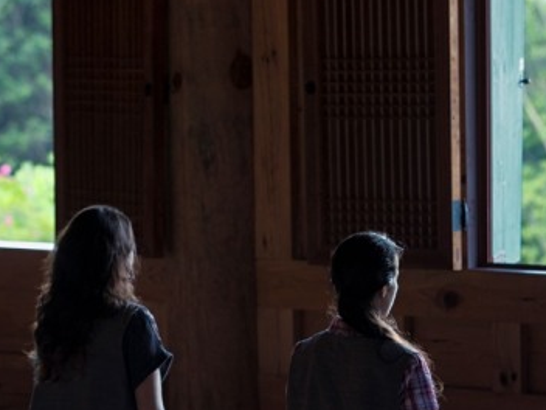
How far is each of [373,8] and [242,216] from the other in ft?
3.32

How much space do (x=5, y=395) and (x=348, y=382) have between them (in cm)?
441

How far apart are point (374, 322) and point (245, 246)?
324 centimetres

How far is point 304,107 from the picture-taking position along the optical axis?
9.81 meters

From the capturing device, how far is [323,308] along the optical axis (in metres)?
9.98

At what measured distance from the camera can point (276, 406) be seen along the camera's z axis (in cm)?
1023

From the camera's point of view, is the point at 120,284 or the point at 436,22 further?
the point at 436,22

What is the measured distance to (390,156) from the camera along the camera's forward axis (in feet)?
31.3

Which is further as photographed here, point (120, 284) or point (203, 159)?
point (203, 159)

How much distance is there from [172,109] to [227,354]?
0.89 meters

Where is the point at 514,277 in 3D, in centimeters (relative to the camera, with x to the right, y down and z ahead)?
(79, 24, 936)

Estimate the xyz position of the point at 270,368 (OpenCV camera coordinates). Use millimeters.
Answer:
(-9, 588, 10237)

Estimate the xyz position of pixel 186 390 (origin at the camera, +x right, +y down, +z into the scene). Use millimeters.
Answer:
(-307, 662, 10180)

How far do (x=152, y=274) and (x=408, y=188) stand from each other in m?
1.30

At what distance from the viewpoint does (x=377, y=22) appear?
31.2 feet

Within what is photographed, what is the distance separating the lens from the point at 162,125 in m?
10.1

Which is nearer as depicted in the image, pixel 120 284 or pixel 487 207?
pixel 120 284

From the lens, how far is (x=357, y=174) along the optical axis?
9.67m

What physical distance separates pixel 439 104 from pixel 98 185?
1.59 m

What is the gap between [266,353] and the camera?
403 inches

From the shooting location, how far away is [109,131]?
10.3 meters
